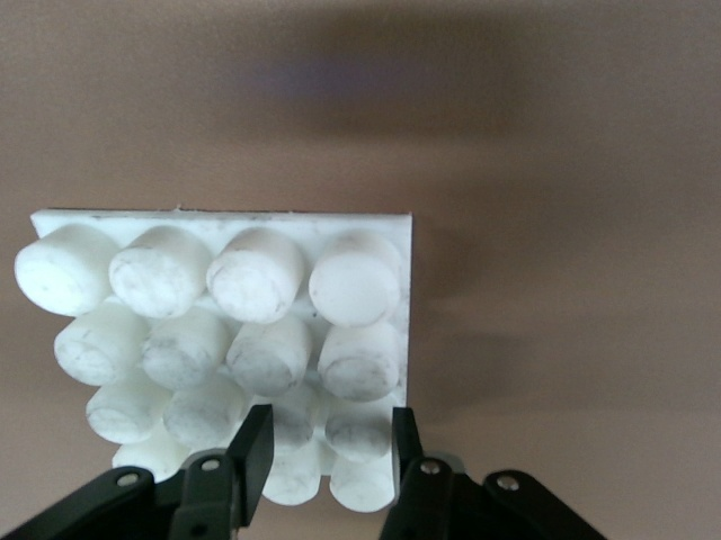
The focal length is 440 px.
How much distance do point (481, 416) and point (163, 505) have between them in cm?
12.1

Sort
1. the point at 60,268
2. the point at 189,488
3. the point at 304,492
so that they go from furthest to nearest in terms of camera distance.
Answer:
the point at 304,492 → the point at 60,268 → the point at 189,488

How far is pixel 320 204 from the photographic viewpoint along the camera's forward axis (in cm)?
14.0

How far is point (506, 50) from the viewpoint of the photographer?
0.370 feet

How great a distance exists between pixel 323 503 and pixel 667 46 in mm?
230

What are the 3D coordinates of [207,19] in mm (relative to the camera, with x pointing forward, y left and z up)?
(117, 42, 68)

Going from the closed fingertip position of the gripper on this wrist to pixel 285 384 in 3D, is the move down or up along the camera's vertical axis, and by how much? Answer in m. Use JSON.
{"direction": "up", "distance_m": 0.023}

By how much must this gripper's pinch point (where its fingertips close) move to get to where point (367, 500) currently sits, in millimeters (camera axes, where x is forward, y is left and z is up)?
(3, -13, -28)

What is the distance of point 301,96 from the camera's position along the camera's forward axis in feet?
0.408

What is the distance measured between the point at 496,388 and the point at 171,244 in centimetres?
12.9

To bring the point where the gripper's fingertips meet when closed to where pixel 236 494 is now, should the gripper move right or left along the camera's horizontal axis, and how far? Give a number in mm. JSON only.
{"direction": "left", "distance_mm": 22}

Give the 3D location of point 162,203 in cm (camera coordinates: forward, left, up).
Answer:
(14.6, 6.8, 2.3)

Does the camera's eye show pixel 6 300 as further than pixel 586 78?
Yes

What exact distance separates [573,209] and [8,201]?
7.51 inches

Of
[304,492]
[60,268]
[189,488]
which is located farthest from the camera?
[304,492]

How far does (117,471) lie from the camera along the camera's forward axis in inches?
4.39

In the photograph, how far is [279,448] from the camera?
0.528 feet

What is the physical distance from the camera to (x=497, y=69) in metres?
0.115

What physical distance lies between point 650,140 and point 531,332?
0.071 m

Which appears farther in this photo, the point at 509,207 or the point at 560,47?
the point at 509,207

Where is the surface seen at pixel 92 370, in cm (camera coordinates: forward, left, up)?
(14.8, 9.2, -3.4)

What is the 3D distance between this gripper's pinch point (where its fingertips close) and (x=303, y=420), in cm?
1.5

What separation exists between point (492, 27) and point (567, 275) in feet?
0.259

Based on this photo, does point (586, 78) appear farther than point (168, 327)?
No

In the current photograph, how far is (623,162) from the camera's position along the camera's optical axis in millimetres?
123

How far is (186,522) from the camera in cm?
8.9

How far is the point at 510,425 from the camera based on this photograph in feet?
0.588
